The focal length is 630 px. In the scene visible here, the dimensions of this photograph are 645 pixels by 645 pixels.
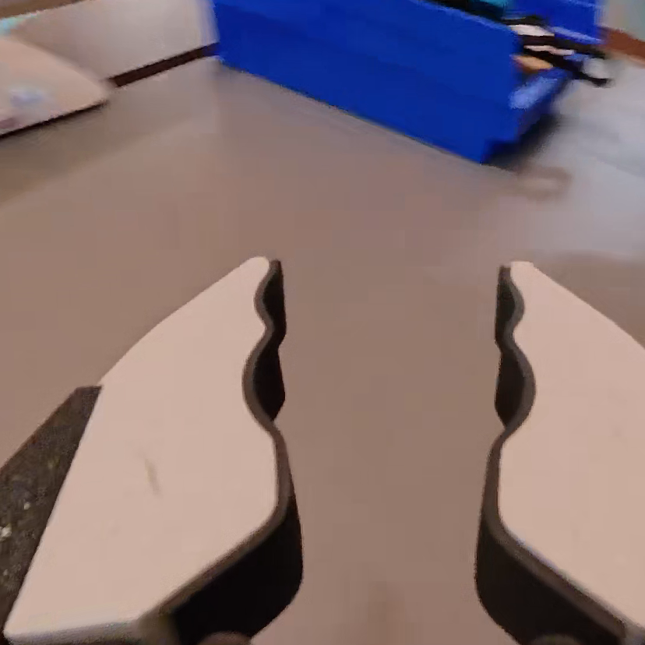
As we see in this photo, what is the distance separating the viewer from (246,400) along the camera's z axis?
90mm

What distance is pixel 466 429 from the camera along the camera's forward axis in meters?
0.28

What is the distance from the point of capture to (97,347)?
313 millimetres

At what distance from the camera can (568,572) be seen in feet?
0.21

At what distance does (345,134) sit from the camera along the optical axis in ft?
1.58

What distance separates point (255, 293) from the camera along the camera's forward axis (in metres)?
0.11

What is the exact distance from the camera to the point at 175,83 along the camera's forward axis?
52.6 cm

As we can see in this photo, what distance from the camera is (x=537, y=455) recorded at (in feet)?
0.25

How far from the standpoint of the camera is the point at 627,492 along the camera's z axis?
7.1cm
